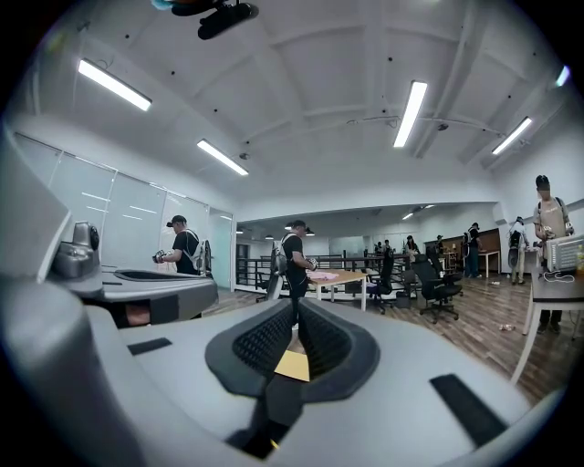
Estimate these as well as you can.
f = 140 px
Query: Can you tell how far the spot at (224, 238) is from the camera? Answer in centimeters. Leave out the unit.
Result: 381.3
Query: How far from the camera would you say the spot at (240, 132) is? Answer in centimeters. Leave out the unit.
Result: 263.0
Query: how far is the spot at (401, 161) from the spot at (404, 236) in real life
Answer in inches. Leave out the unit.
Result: 104.1
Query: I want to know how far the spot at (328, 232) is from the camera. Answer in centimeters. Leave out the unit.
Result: 497.6
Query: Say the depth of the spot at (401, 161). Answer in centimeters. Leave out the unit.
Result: 289.1
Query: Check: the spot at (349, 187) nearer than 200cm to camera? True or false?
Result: false
